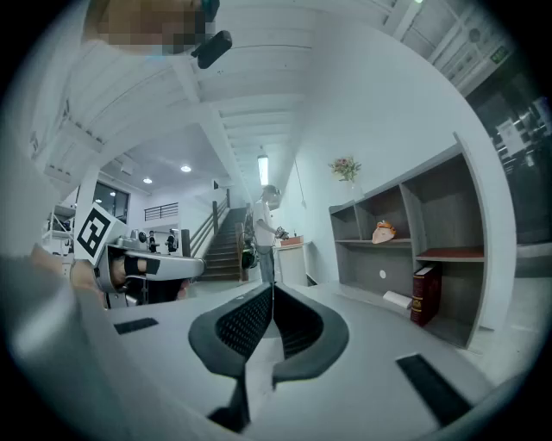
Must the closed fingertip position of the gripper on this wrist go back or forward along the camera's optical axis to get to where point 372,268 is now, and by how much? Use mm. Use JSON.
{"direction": "forward", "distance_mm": 586}

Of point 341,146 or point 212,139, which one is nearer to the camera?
point 341,146

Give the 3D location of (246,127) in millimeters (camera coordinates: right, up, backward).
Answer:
(-479, 1520, -1856)

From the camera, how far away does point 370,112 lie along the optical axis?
0.507 metres

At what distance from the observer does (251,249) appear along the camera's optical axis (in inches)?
74.10

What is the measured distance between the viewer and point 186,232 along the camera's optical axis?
2.827 metres

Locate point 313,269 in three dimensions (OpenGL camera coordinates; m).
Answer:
(0.584, -0.767, -1.883)

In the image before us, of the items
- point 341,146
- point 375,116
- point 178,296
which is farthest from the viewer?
point 341,146

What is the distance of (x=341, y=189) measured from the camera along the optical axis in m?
1.004

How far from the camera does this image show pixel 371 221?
0.654 meters

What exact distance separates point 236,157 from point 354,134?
247.6 centimetres

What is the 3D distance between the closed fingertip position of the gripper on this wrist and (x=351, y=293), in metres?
0.869

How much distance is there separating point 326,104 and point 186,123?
5.559 feet

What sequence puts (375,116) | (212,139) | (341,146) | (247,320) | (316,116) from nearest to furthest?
(247,320), (375,116), (341,146), (316,116), (212,139)

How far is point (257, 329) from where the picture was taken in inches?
3.18

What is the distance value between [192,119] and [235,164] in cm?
139.0

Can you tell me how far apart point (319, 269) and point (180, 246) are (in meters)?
3.029

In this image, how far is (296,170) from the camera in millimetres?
2211

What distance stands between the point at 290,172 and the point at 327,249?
1860mm

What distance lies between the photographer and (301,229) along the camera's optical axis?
2.330m

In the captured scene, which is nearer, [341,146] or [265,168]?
[341,146]

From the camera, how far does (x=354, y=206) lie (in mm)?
667

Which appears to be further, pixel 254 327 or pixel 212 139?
pixel 212 139

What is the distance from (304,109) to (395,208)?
165.7cm

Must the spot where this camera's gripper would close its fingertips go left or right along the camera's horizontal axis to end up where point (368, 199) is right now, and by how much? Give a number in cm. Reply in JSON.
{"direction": "right", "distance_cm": 47.9}

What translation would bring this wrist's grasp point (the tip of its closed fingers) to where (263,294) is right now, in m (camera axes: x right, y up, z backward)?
(-0.002, -0.006, 0.013)

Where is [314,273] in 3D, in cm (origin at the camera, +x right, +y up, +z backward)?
(58.7, -81.9, -183.7)
